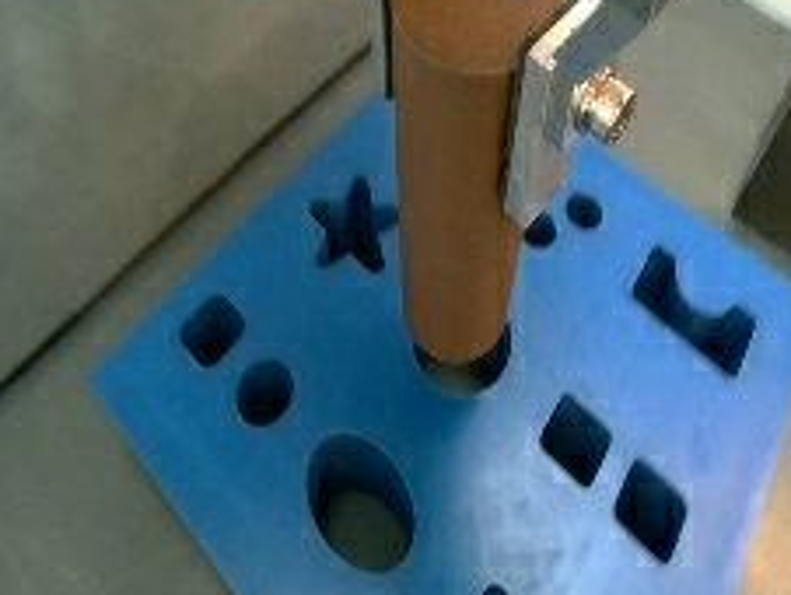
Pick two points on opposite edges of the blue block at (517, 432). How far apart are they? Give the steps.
Actual size ≈ 24.9 cm
Opposite edges: (149, 321), (762, 506)
Size in pixels = sqrt((762 - 149)^2 + (506 - 321)^2) = 640 px
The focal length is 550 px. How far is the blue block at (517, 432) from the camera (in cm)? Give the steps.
Depth = focal length * actual size / size in pixels = 550 * 24.9 / 640 = 21.4 cm
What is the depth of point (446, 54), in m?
0.120
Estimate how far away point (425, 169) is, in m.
0.141
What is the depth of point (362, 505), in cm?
24.2
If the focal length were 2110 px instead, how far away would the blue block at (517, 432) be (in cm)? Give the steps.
Depth = focal length * actual size / size in pixels = 2110 * 24.9 / 640 = 82.1 cm
